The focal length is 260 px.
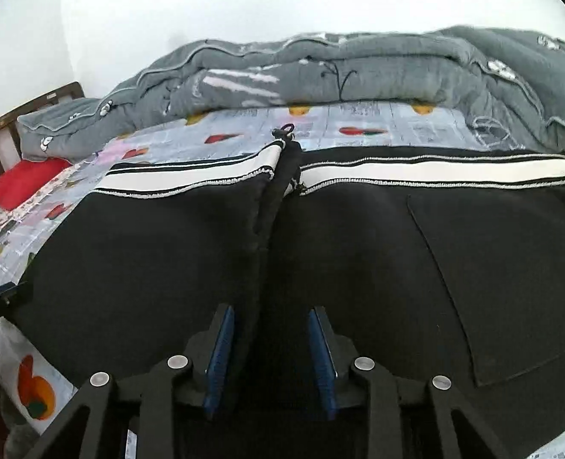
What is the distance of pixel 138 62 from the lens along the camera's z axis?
792mm

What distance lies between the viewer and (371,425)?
50 mm

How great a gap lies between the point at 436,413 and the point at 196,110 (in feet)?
2.173

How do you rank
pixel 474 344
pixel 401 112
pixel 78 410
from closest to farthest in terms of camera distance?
pixel 78 410, pixel 474 344, pixel 401 112

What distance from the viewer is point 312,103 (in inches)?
19.34

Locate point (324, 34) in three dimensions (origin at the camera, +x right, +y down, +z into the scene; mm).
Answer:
(102, -451, 483)

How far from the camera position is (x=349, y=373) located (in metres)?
0.074

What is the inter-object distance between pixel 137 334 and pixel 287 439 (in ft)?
0.322

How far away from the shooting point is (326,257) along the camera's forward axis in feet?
0.526

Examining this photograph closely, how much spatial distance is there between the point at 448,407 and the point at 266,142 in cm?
39.5

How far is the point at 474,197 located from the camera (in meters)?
0.175

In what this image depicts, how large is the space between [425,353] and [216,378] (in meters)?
0.096

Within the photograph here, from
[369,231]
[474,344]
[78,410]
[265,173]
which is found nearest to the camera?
[78,410]

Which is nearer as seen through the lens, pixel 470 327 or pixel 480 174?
pixel 470 327

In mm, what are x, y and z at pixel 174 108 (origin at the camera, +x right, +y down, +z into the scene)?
(-267, -308, 580)

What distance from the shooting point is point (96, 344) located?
0.121 metres

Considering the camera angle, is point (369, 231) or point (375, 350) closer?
point (375, 350)

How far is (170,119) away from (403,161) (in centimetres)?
59.1

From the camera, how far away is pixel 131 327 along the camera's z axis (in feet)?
0.425

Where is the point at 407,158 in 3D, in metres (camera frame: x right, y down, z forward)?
(0.121, -0.069, 0.230)

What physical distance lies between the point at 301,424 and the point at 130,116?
82.6cm

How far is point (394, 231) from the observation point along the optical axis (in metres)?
0.162

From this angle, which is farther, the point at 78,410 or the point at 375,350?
the point at 375,350
